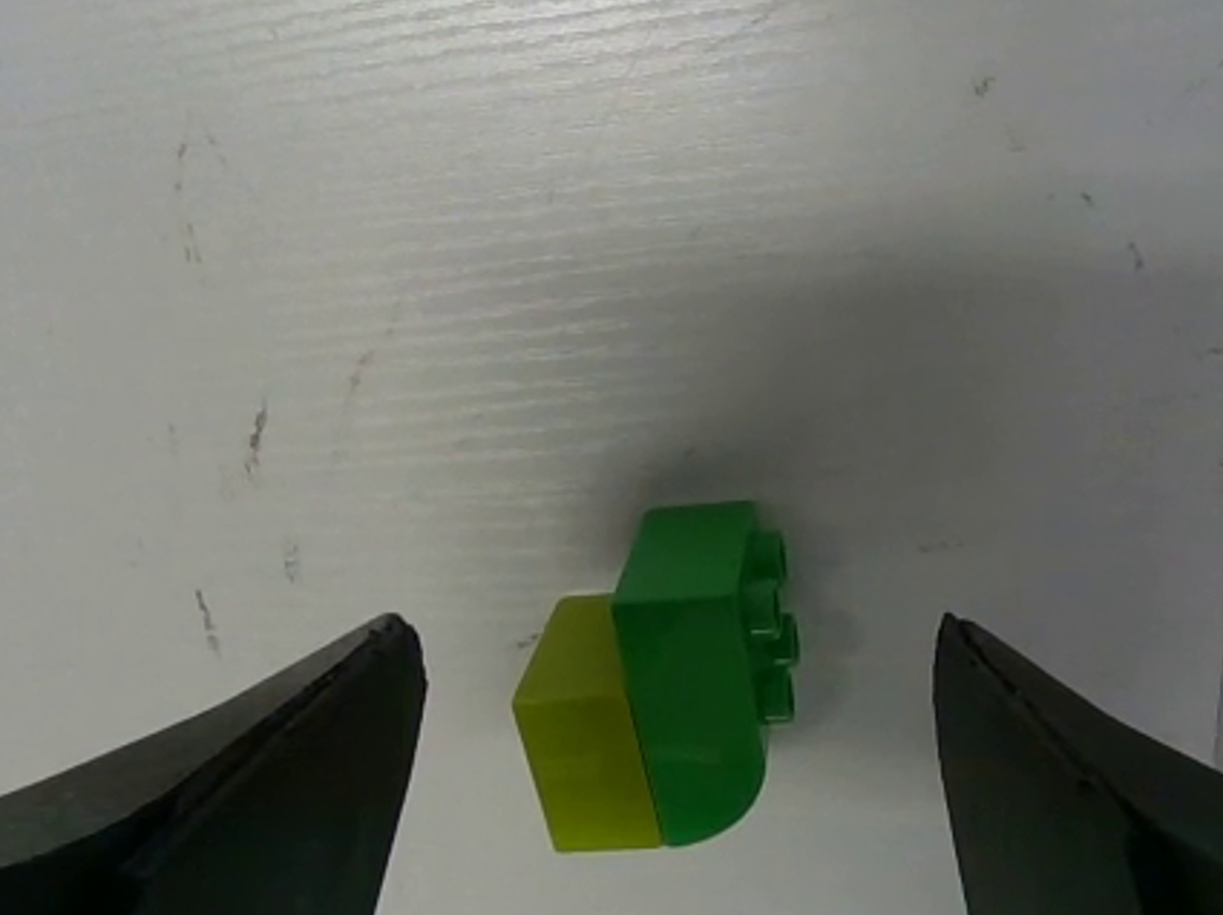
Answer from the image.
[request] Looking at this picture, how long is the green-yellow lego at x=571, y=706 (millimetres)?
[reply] 40 millimetres.
